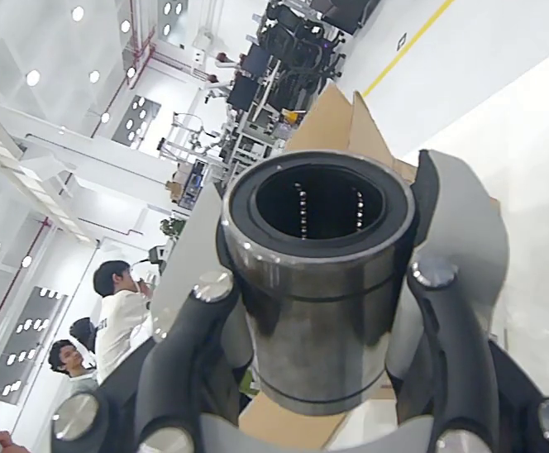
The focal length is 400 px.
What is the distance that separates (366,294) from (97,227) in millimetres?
7947

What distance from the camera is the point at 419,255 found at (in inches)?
3.33

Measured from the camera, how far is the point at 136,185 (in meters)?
6.808

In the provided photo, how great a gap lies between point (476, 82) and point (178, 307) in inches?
83.44

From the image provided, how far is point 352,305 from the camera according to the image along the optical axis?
0.311ft

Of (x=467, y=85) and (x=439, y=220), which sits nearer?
(x=439, y=220)

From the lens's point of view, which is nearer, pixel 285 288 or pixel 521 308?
pixel 285 288

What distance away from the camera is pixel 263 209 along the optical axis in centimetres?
11.1

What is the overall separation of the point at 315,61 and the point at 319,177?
5.015 m

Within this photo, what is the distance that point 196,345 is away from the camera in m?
0.081

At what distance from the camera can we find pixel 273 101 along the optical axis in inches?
202.30

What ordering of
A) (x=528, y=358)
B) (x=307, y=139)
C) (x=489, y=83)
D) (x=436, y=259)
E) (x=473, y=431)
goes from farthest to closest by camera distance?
(x=489, y=83), (x=307, y=139), (x=528, y=358), (x=436, y=259), (x=473, y=431)

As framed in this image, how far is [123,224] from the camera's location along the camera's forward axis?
739.6 cm

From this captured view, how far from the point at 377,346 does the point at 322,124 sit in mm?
428

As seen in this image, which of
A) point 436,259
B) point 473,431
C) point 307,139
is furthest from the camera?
point 307,139

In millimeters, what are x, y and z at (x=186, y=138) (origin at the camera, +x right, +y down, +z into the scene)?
(-1578, -1545, 7048)

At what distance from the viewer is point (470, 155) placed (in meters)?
0.559

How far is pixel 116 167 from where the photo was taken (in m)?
6.749

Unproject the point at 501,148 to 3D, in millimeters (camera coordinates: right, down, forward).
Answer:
(304, -104, 492)

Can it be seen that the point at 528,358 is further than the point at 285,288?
Yes

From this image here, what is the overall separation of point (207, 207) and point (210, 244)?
0.014m

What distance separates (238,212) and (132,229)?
25.347 ft

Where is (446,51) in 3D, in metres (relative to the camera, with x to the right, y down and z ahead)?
(1.023, -1.066, 2.198)
